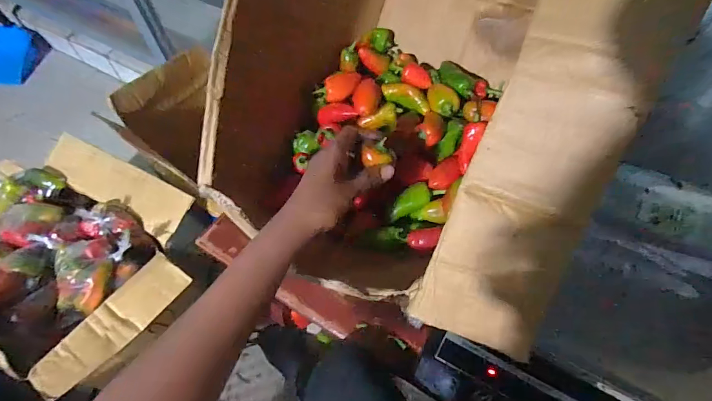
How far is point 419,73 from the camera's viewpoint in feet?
1.89

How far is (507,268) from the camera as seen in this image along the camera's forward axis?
0.29m

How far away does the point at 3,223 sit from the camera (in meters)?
0.79

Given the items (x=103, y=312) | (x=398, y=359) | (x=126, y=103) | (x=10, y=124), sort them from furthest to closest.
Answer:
(x=10, y=124) > (x=126, y=103) > (x=103, y=312) > (x=398, y=359)

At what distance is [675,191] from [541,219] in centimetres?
49.1

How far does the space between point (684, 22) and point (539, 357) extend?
37.2 centimetres

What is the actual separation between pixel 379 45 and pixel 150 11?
861 mm

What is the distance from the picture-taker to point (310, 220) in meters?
0.34

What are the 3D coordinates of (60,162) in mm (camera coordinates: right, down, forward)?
(-615, -80, 860)

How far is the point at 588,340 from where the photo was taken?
1.428 ft

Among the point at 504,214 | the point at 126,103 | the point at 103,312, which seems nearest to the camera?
the point at 504,214

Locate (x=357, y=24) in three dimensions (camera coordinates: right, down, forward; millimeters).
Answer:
(5, -276, 623)

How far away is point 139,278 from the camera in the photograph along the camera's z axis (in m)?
0.71

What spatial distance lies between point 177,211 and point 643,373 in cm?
76.3

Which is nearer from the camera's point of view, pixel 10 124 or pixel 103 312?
pixel 103 312

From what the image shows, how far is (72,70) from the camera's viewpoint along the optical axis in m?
1.70

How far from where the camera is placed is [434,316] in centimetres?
31.9

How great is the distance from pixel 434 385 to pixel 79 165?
83.1cm

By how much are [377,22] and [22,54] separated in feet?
5.66

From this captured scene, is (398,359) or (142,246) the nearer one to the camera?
(398,359)

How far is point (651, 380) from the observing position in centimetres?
40.4

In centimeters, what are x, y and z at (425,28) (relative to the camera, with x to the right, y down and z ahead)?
(11.2, -27.2, 62.0)

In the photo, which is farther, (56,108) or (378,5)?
(56,108)
